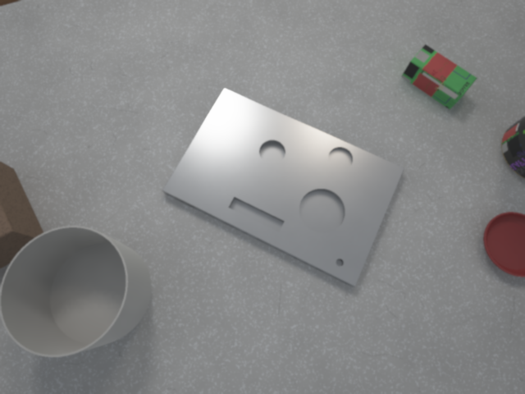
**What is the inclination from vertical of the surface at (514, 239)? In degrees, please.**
90°

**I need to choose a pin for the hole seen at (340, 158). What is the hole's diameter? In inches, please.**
1 in

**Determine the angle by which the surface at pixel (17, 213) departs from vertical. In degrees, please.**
0°

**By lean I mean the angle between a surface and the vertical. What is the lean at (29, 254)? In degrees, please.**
0°

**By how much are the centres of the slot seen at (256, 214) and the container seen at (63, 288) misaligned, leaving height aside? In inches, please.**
6 in

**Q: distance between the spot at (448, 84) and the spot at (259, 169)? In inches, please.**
8 in

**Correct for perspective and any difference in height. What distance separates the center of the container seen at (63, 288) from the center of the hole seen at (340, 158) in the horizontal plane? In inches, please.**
10 in

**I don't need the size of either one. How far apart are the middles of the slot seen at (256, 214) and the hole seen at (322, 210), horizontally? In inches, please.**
2 in

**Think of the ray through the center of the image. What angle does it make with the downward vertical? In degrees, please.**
17°

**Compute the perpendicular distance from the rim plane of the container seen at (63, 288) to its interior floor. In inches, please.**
2 in

